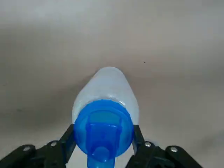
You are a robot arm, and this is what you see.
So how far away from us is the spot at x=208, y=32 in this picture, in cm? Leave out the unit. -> 34
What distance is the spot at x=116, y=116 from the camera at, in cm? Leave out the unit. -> 13
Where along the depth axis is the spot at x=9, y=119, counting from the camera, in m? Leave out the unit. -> 0.41
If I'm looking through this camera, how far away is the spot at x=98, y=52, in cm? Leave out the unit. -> 36
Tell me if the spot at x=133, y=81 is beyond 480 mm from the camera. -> nope
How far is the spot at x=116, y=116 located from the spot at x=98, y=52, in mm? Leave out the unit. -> 256
